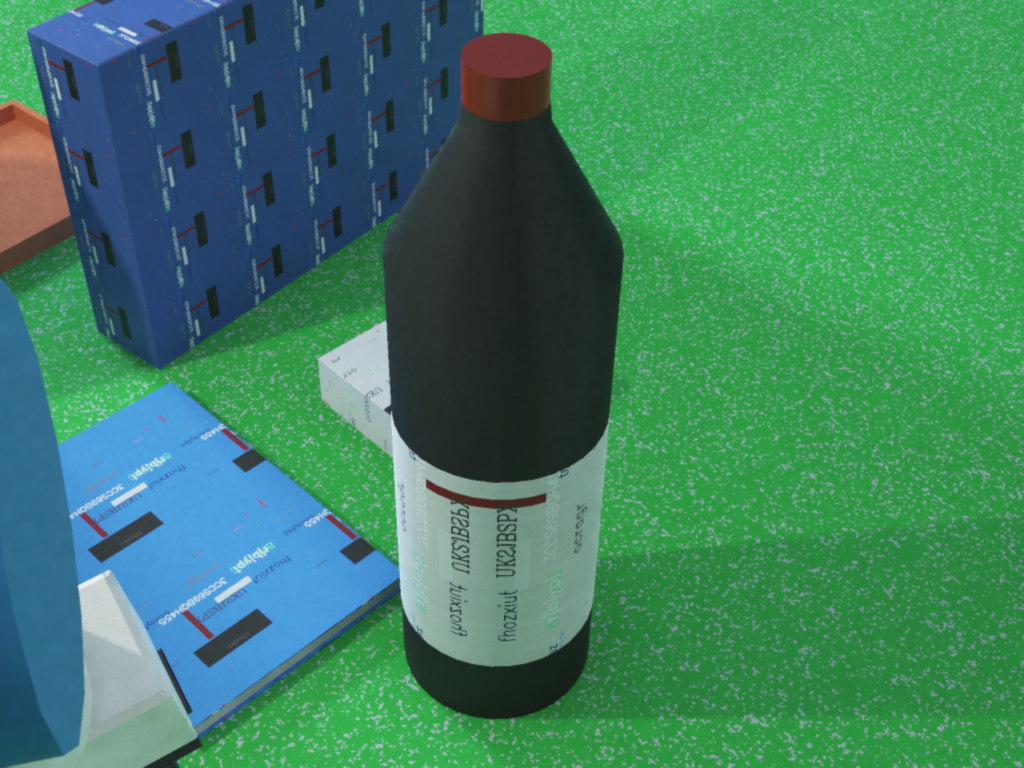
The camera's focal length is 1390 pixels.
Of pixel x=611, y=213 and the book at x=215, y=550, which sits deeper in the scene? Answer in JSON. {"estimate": "pixel x=611, y=213"}
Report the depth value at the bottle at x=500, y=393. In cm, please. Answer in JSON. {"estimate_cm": 49.5}
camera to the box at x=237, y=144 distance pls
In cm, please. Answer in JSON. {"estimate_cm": 77.0}
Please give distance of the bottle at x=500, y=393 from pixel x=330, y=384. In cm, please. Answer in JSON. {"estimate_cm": 28.7}
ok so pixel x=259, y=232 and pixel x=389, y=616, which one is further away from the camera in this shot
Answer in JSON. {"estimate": "pixel x=259, y=232"}
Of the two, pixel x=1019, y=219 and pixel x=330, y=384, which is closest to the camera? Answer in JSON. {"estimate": "pixel x=330, y=384"}
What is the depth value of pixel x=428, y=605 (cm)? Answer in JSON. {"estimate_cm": 59.3}
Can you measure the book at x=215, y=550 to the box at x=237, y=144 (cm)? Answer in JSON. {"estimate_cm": 23.1}
